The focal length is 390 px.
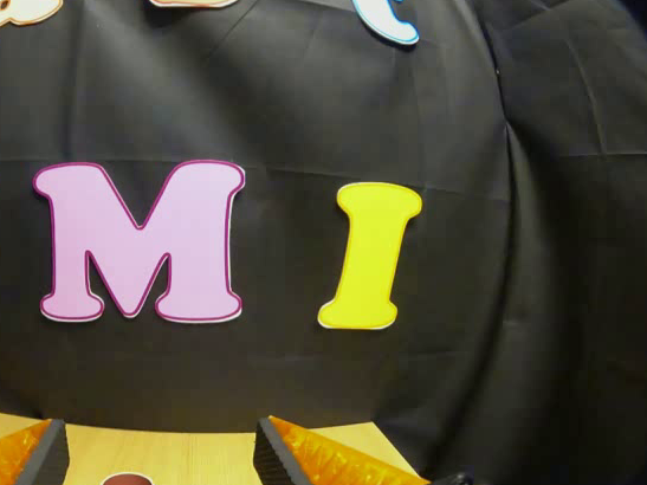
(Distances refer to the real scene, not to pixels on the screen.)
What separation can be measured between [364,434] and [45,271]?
2.482 feet

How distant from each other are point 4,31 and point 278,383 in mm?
947

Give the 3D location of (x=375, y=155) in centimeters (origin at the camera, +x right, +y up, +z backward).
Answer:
(10.9, 18.0, -70.7)

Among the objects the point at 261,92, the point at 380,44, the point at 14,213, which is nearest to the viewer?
the point at 14,213

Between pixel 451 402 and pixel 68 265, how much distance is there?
94.4cm

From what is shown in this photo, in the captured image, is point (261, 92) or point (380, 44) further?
point (380, 44)

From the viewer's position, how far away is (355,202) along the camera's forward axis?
2.278ft

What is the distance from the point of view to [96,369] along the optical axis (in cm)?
57.4

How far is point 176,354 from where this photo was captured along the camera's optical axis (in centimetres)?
61.7

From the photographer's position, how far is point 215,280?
24.32 inches

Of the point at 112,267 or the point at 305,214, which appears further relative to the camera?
the point at 305,214

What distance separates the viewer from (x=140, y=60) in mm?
529

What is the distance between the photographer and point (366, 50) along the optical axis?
2.287 ft

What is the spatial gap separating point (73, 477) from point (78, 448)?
10.3 cm

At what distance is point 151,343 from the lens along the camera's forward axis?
1.958 feet

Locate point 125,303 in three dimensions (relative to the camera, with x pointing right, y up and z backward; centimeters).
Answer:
(-32.5, -11.8, -56.2)

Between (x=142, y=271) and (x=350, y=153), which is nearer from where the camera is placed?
(x=142, y=271)

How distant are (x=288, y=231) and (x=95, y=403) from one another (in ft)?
1.791

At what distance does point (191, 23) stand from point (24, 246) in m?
0.558

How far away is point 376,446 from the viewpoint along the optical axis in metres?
0.701

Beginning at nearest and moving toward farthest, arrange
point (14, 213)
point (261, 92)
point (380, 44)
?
point (14, 213), point (261, 92), point (380, 44)

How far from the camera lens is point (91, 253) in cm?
53.1

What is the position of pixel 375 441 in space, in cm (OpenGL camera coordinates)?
(16.0, -46.3, -71.9)
